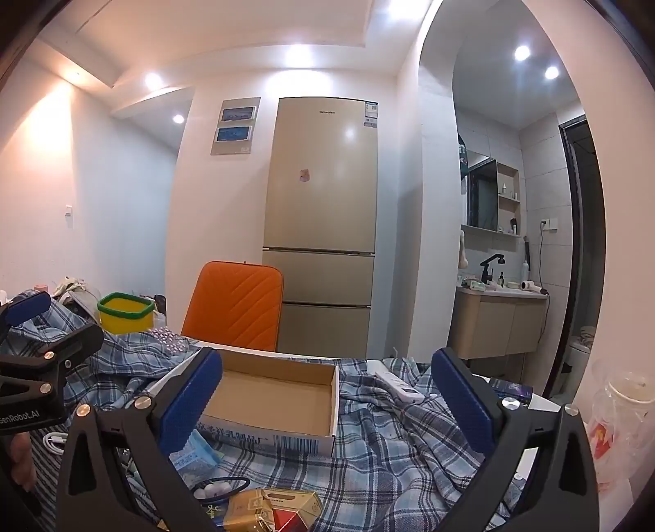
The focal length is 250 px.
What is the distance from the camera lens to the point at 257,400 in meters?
0.338

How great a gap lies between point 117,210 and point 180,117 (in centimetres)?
129.9

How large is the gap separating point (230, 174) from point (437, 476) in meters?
1.876

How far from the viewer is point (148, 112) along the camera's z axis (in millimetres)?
1787

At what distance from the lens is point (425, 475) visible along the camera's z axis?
181mm

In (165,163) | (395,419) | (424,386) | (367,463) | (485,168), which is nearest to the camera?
(367,463)

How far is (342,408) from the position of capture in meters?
0.338

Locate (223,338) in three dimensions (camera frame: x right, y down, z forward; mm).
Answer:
(-328, 196, 729)

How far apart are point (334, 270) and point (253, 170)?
100.5cm

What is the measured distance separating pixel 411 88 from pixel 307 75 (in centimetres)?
84.3

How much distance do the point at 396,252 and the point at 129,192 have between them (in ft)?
10.006

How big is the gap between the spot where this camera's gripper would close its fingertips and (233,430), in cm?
19.7

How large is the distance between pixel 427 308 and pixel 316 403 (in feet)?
3.449

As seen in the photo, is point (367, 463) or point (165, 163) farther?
point (165, 163)

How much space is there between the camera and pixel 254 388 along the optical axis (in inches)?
14.53

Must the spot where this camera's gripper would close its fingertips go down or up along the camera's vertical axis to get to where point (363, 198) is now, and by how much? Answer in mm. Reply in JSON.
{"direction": "up", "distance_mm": 398}

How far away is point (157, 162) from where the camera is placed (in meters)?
2.572

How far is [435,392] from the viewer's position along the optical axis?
363 millimetres

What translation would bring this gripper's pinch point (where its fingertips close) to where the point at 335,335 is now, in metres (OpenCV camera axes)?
(0.035, 0.246, 1.051)

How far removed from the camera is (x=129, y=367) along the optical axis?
0.924ft

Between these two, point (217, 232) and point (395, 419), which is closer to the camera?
point (395, 419)

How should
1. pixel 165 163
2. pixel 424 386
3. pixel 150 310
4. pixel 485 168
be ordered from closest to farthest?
pixel 424 386
pixel 150 310
pixel 485 168
pixel 165 163

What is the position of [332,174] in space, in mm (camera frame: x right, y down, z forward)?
(22, -475, 1112)

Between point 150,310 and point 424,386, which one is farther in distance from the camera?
point 150,310

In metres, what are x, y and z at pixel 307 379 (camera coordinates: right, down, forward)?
(-0.034, 0.178, 0.404)

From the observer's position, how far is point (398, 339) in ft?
4.759

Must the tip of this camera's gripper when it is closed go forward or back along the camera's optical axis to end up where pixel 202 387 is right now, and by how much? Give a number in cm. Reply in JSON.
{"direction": "back", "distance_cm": 4.3}
